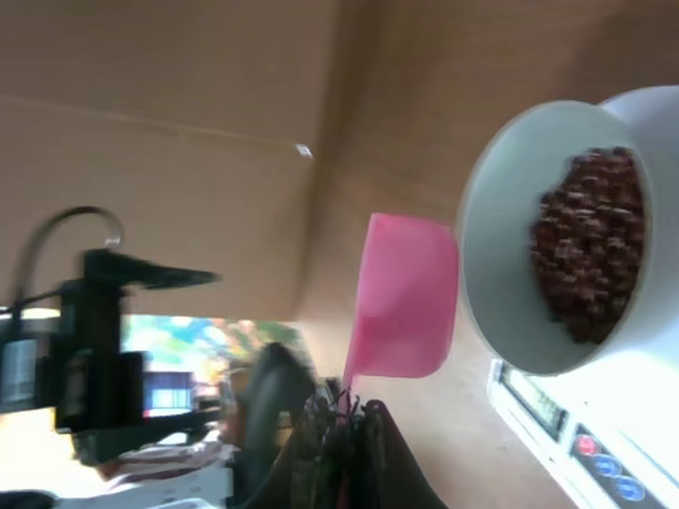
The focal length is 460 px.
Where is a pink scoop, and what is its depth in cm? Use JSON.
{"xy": [402, 338], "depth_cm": 9.8}
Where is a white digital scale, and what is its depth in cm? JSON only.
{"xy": [652, 429], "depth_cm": 21.1}
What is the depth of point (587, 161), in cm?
22.6
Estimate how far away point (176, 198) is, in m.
0.950
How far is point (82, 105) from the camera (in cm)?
85.1
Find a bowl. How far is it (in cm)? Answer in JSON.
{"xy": [562, 127], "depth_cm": 21.5}
